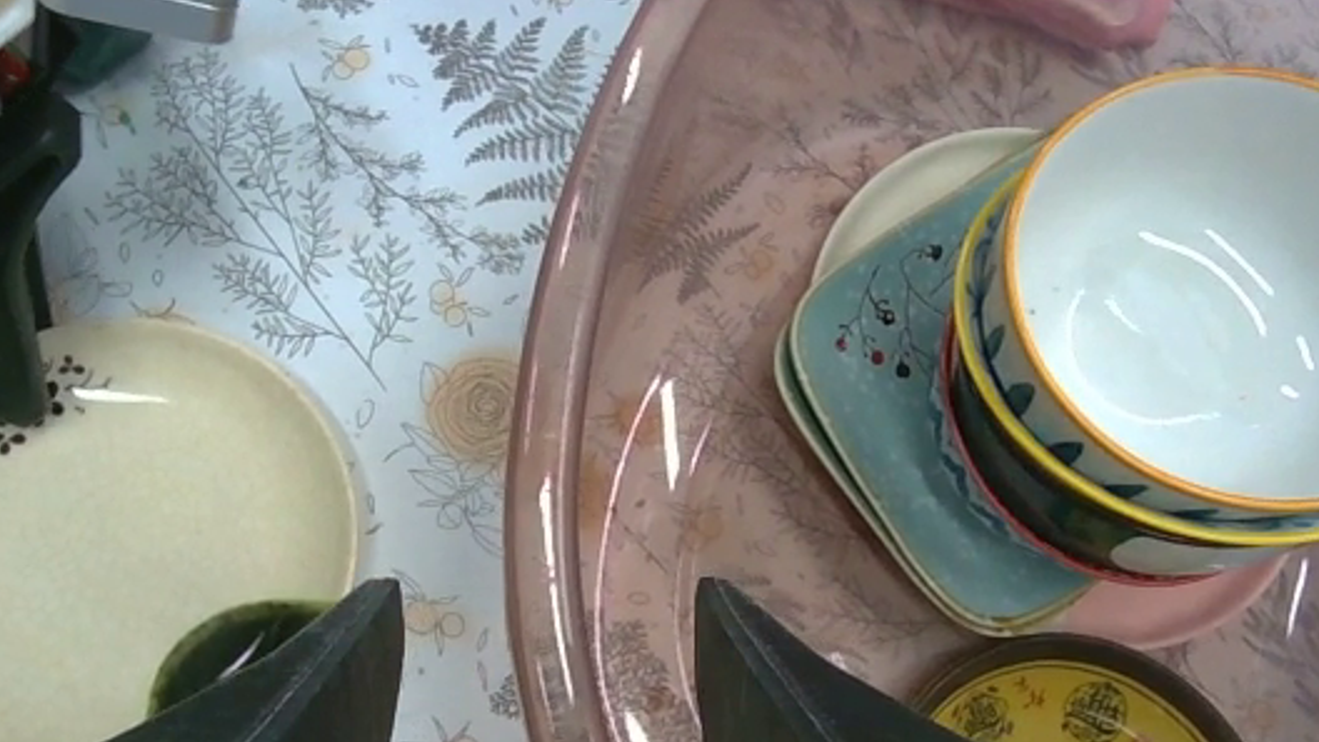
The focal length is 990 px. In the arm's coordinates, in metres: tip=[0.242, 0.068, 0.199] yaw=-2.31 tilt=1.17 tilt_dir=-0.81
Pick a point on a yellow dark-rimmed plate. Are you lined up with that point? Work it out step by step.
Yellow dark-rimmed plate: at (1067, 720)
Where the gripper would land if it went straight down: (524, 631)
Gap right in the picture ~ 0.207 m
Gap up in the picture ~ -0.007 m
Picture right, in the arm's axes = (cos(yaw), sin(yaw)) = (cos(-2.31), sin(-2.31)) = (-0.674, -0.739)
Picture up, in the arm's axes = (-sin(yaw), cos(yaw)) = (0.739, -0.674)
Move = gap right * picture right + gap up * picture up = 0.207 * (-0.674, -0.739) + (-0.007) * (0.739, -0.674) = (-0.145, -0.148) m
Target = tip + move = (0.242, 0.068) + (-0.145, -0.148) = (0.097, -0.080) m
Distance to move = sqrt((-0.145)**2 + (-0.148)**2) = 0.207 m
Lined up (within 0.02 m)? 0.207 >= 0.02, so no
